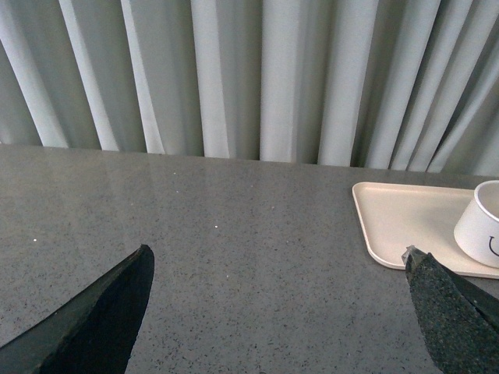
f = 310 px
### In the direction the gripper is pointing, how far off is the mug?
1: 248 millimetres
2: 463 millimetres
1

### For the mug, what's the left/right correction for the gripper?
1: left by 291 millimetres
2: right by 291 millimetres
2

